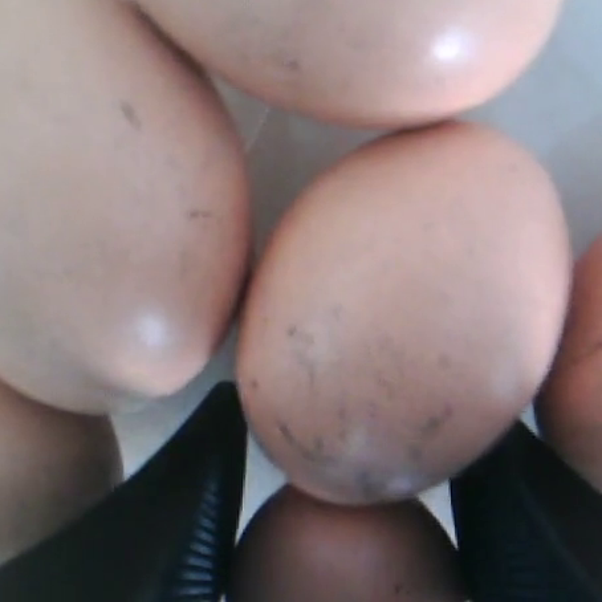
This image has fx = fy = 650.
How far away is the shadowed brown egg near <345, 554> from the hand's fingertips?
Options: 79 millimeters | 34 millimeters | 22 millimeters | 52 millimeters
34 millimeters
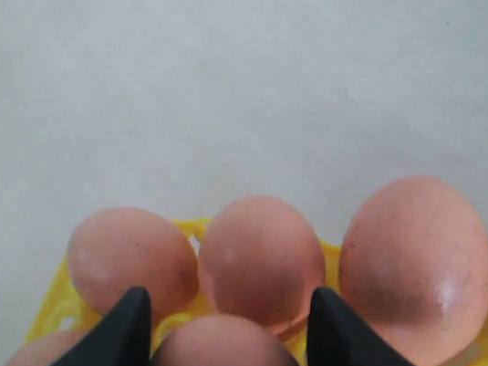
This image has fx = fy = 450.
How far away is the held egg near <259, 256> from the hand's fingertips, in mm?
22 millimeters
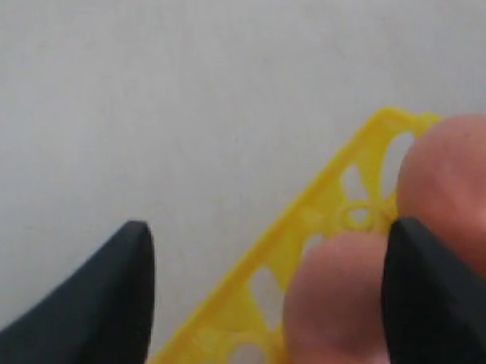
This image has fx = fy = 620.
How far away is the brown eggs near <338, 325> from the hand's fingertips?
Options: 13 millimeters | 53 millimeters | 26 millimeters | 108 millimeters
26 millimeters
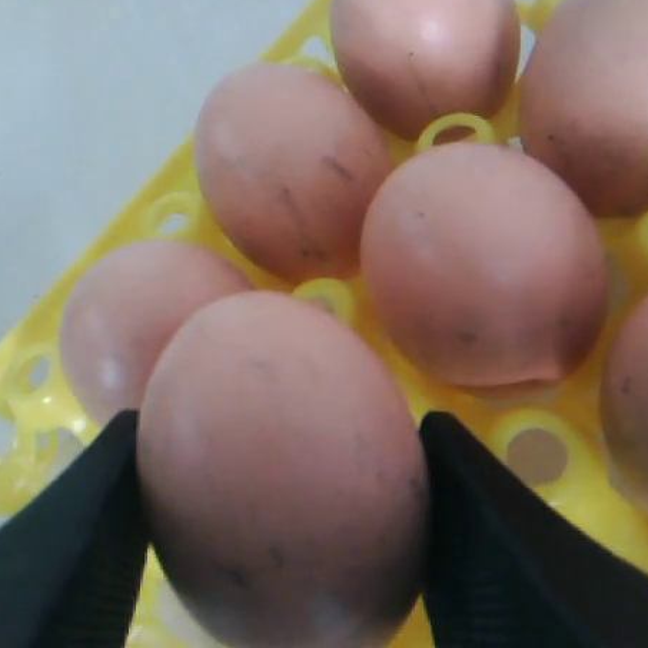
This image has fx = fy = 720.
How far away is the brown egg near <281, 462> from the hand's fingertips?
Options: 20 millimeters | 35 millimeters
35 millimeters
